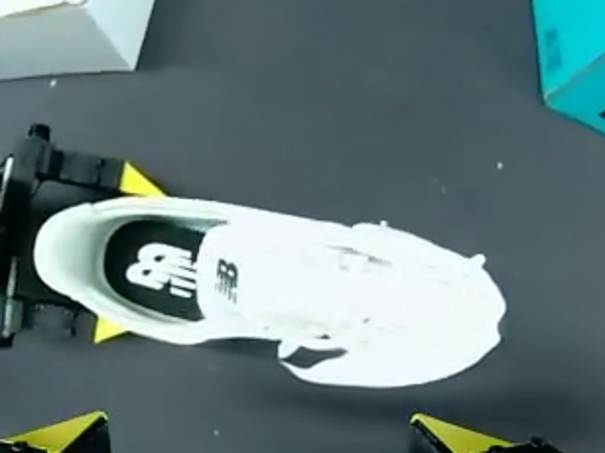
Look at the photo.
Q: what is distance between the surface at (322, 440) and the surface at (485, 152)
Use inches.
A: 10.3 inches.
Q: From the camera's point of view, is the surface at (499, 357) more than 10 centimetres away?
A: Yes.
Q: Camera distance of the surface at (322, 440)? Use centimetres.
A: 28.6 centimetres.
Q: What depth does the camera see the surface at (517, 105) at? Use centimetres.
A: 32.5 centimetres.
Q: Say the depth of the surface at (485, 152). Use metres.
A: 0.318 metres.
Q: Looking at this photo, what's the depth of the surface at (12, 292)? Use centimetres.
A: 21.7 centimetres.
